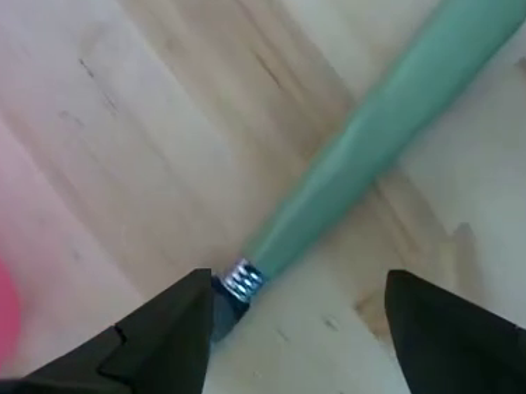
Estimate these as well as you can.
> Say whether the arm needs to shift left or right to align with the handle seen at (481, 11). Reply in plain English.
With the gripper as reference, the handle seen at (481, 11) sits to the right.
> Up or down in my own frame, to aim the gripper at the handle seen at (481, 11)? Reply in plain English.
To aim directly at the handle seen at (481, 11), the end effector must shift, in its own frame, up.
